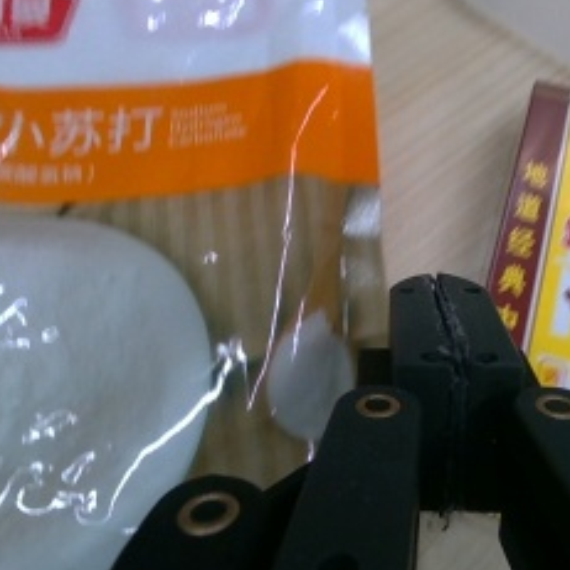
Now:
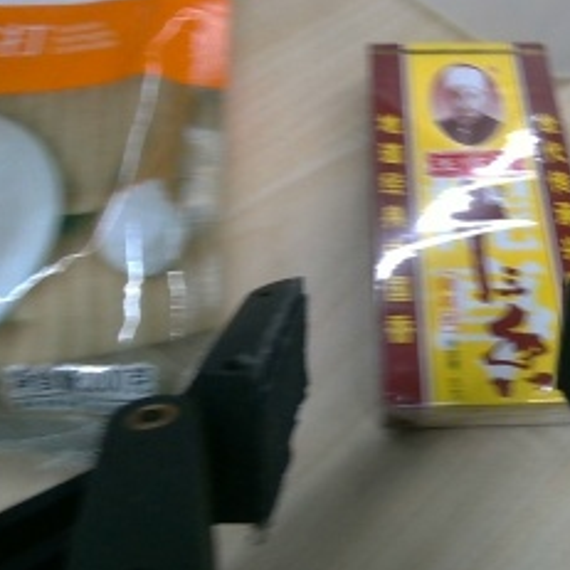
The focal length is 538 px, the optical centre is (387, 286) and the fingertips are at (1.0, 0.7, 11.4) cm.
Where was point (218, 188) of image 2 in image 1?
[382, 309]
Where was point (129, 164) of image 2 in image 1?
[288, 294]
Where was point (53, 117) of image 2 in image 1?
[182, 230]
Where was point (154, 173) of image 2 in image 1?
[316, 303]
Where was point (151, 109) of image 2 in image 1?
[303, 220]
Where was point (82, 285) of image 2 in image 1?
[255, 462]
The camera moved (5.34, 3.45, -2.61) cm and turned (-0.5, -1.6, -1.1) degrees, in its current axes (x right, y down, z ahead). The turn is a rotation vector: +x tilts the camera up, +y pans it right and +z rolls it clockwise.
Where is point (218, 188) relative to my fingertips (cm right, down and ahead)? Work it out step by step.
Same point in image 1: (382, 309)
Lens distortion: small
With the camera's turn undone = (382, 309) rotated by (0.5, 1.6, 1.1) degrees = (397, 304)
Disparity in x = 397 - 218 = 179 px
Pixels from centre = 397 - 387 = 10 px
Depth = (focal length · move right - pixels from centre · move ahead) / disparity = (538 · 5.34 - 10 · (-2.61)) / 179 = (2872.92 - (-26.1)) / 179 = 2899.02 / 179 = 16.2 cm
Right of the camera = (x - centre x) · depth / focal length = (218 - 387) · 16.2 / 538 = -5.1 cm
Down from the camera = (y - centre y) · depth / focal length = (188 - 286) · 16.2 / 538 = -3.0 cm
From the fingertips = (right, down, depth) - fingertips = (-5.1, -3.0, 16.2) - (1.0, 0.7, 11.4) = (-6.1, -3.7, 4.8) cm
Would closing now pinch that exact spot? no
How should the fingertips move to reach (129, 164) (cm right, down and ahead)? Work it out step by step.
Same point in image 1: (288, 294)
Lens distortion: small
With the camera's turn undone = (288, 294) rotated by (0.5, 1.6, 1.1) degrees = (303, 288)
Disparity in x = 303 - 129 = 174 px
Pixels from centre = 303 - 387 = -84 px
Depth = (focal length · move right - pixels from centre · move ahead) / disparity = (538 · 5.34 - (-84) · (-2.61)) / 174 = (2872.92 - 219.24) / 174 = 2653.68 / 174 = 15.3 cm
Right of the camera = (x - centre x) · depth / focal length = (129 - 387) · 15.3 / 538 = -7.3 cm
Down from the camera = (y - centre y) · depth / focal length = (164 - 286) · 15.3 / 538 = -3.5 cm
From the fingertips = (right, down, depth) - fingertips = (-7.3, -3.5, 15.3) - (1.0, 0.7, 11.4) = (-8.3, -4.2, 3.9) cm
Would closing now pinch that exact spot? no
